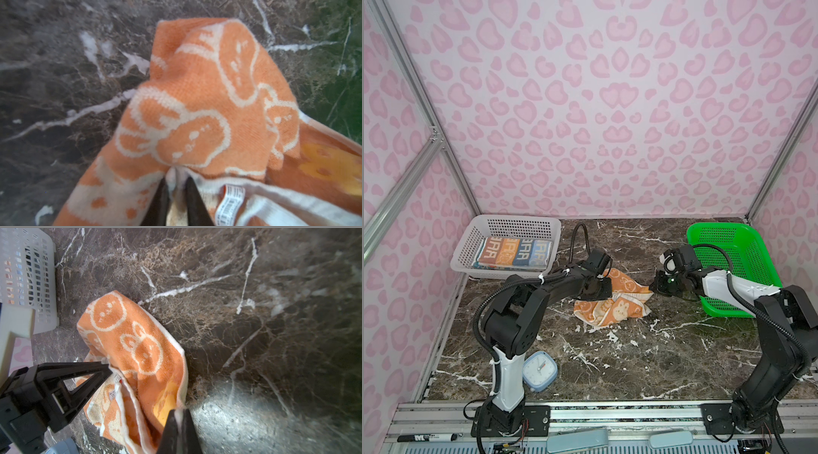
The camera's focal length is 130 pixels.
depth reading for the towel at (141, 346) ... 16 cm
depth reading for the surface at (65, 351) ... 31 cm
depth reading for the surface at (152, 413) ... 14 cm
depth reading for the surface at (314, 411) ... 9 cm
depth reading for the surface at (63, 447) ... 30 cm
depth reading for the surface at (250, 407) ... 11 cm
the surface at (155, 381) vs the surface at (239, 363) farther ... The surface at (155, 381)
